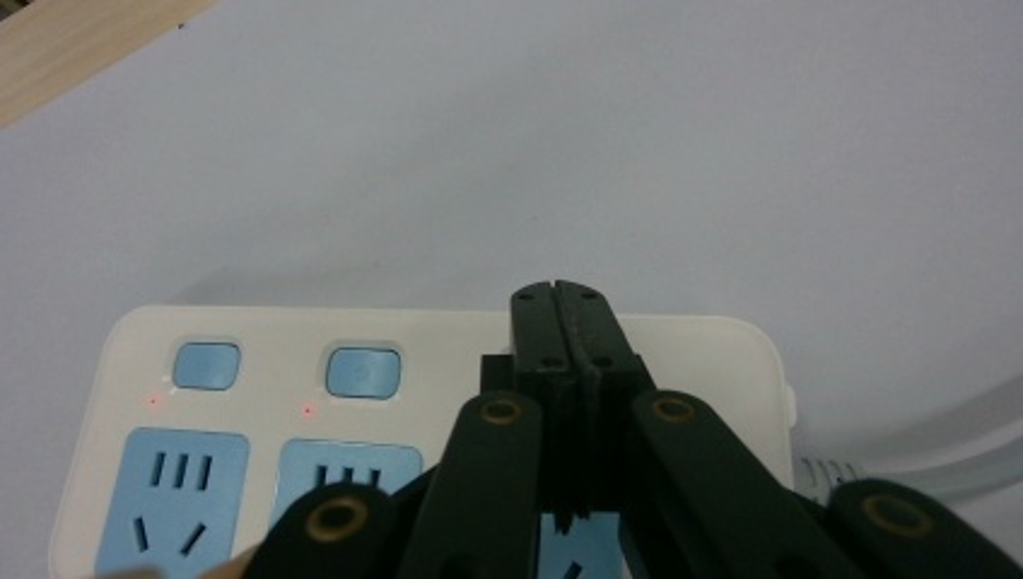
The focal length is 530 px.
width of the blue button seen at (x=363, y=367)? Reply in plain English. I'd put it at 1.1 cm.
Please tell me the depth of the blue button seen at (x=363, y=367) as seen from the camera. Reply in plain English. Approximately 12.2 cm.
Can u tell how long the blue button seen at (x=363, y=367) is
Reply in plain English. around 1.8 cm
